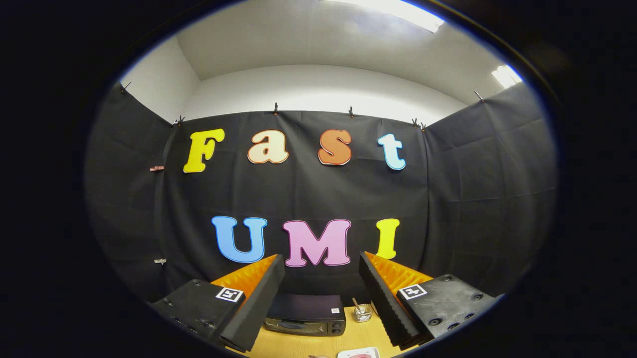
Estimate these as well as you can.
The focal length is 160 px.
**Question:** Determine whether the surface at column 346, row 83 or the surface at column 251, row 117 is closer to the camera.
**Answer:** surface at column 251, row 117

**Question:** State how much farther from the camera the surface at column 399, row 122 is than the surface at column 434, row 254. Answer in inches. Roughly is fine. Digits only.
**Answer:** 13

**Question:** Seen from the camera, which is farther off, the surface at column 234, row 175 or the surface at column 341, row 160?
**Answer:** surface at column 341, row 160

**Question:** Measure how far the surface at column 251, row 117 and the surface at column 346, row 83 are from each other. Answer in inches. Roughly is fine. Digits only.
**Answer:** 51

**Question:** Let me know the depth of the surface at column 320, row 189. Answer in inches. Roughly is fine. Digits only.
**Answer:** 34

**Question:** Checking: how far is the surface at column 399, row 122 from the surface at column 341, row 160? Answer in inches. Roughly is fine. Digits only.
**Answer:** 28

